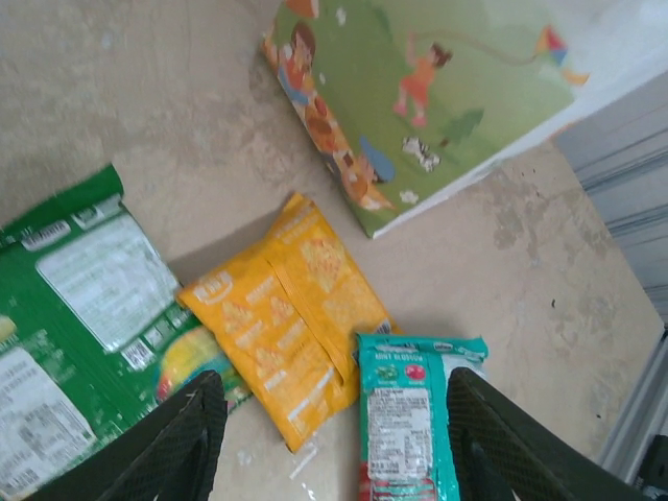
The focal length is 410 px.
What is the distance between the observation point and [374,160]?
284 mm

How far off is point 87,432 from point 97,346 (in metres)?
0.043

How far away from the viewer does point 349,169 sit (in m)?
0.314

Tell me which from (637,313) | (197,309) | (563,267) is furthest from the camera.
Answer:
(637,313)

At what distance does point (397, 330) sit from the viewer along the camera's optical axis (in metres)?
0.344

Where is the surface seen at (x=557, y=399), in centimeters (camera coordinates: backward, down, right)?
(-41.5, 15.6, 23.5)

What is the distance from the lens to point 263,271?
271 mm

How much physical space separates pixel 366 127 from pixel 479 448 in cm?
22.6

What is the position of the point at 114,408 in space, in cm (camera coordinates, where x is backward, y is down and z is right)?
(-21.0, 8.4, -11.2)

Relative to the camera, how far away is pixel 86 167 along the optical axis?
26.8cm

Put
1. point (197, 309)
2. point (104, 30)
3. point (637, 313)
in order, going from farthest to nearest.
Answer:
point (637, 313)
point (104, 30)
point (197, 309)

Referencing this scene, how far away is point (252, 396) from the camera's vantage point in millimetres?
276

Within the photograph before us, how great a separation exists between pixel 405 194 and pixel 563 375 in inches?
11.71

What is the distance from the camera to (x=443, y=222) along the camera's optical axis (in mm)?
409

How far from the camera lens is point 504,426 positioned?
2.66 inches

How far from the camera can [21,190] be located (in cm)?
24.7

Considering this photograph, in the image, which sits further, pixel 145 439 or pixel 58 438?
pixel 58 438

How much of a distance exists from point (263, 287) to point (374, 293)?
10.4 cm

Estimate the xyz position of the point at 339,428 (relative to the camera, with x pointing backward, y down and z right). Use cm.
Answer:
(-29.9, 13.3, 0.7)

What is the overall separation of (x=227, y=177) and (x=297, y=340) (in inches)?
5.33

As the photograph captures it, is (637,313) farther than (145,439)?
Yes

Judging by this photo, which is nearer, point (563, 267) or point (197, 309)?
point (197, 309)

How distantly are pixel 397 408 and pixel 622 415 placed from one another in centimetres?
33.7
